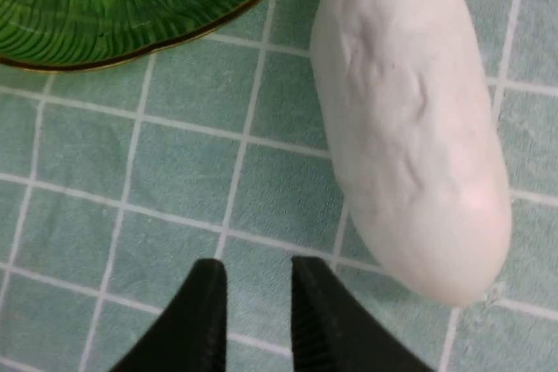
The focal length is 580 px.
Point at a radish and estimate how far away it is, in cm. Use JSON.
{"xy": [396, 54], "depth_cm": 18.8}
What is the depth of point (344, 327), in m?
0.086
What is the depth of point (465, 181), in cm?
18.3
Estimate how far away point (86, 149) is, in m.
0.267
